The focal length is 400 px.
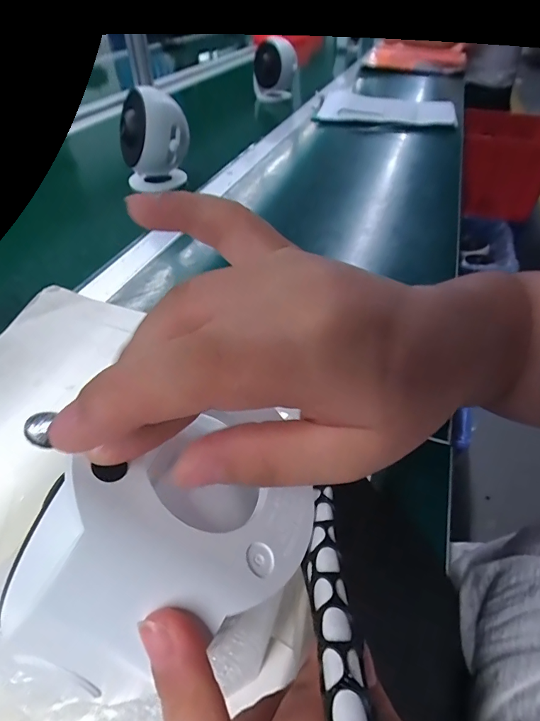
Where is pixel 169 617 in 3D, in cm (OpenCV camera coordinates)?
(-2.7, 7.0, 10.9)

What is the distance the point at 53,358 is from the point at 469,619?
385 mm

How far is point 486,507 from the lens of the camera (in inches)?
41.91

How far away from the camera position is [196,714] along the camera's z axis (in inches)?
3.86

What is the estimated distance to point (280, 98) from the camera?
3.337ft

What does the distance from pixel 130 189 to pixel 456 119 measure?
714 millimetres

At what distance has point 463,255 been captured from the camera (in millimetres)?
1505

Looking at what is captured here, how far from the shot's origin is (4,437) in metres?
0.296

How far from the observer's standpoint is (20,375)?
33.7 centimetres

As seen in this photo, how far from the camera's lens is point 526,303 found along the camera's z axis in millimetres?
246

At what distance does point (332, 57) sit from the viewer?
1.635 meters

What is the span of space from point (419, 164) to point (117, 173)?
0.520 m

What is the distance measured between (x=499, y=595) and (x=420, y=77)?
1.851 metres

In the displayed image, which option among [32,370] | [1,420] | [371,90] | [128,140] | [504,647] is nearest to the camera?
[504,647]

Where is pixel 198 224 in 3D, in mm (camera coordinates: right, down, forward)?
(-23, -44, 130)

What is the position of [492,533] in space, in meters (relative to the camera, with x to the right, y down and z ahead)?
(0.552, 0.427, 0.988)

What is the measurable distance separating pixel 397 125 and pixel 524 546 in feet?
3.048

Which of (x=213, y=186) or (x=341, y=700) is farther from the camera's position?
(x=213, y=186)

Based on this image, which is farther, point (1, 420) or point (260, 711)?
point (1, 420)

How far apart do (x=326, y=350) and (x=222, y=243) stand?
59 millimetres

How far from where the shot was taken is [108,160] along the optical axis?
624mm

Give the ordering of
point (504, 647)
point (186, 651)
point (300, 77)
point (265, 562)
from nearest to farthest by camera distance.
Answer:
point (186, 651), point (265, 562), point (504, 647), point (300, 77)

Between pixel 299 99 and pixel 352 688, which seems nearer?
pixel 352 688
